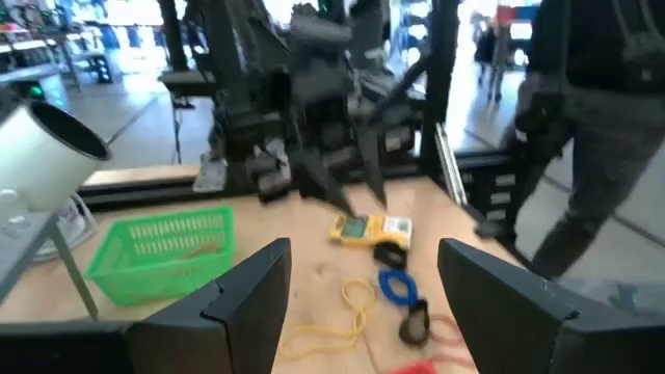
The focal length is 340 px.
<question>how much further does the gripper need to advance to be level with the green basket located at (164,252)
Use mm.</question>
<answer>304 mm</answer>
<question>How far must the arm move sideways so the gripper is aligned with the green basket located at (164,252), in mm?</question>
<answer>245 mm to the left</answer>
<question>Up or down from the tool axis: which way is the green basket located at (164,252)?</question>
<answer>down</answer>
